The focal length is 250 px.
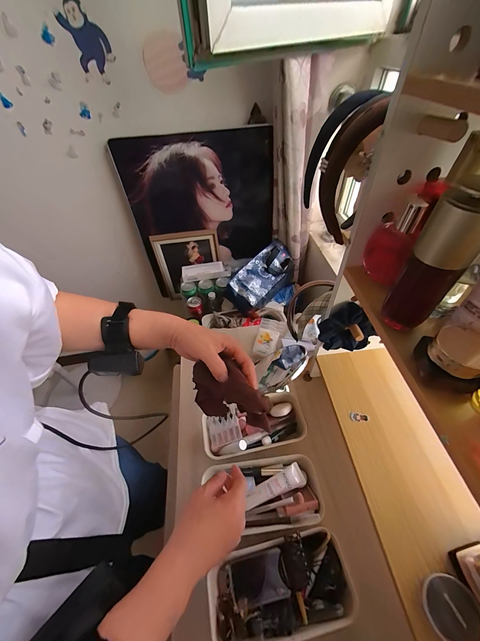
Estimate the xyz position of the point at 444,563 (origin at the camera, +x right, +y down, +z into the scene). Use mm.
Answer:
(265, 314, 322)

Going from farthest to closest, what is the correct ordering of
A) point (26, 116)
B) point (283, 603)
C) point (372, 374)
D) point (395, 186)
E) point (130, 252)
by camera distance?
point (130, 252)
point (26, 116)
point (372, 374)
point (283, 603)
point (395, 186)

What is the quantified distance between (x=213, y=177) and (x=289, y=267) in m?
0.414

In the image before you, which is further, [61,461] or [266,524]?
[266,524]

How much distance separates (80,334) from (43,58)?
2.678 feet

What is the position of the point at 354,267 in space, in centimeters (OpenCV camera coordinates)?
(16.5, -7.6, 35.7)

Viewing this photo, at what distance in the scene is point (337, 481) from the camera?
46.8 cm

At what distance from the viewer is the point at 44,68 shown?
662mm

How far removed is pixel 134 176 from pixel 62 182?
0.860 feet

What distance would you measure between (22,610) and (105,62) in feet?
3.520

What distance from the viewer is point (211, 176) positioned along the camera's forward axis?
824 millimetres

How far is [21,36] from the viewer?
62.2 centimetres

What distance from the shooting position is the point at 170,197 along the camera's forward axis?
863 millimetres

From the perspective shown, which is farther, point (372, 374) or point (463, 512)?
point (372, 374)

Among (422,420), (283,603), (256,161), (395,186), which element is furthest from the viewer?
(256,161)

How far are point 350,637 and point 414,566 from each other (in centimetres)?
13.0

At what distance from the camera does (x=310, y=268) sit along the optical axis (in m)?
1.014

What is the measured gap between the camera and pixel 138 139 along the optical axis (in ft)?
2.502

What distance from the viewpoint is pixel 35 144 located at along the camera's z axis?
2.526 ft

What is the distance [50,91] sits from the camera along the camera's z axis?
0.696 metres

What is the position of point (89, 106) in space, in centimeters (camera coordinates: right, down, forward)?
(-43.6, -62.2, 72.2)

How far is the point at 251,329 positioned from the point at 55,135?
2.765ft

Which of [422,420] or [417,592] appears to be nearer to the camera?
[417,592]
